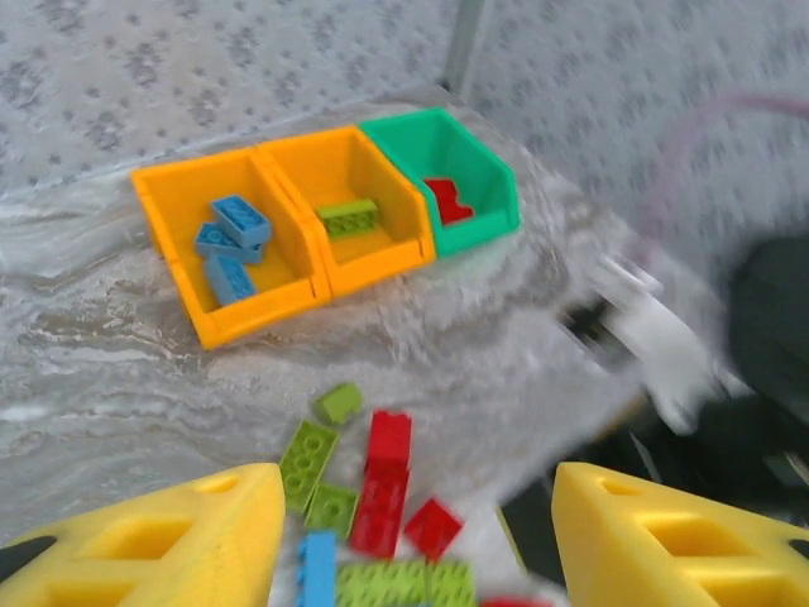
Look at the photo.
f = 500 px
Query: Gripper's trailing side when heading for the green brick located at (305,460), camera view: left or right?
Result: right
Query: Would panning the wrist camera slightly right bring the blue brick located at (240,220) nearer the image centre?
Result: no
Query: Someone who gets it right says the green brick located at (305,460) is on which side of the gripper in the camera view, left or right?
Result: left
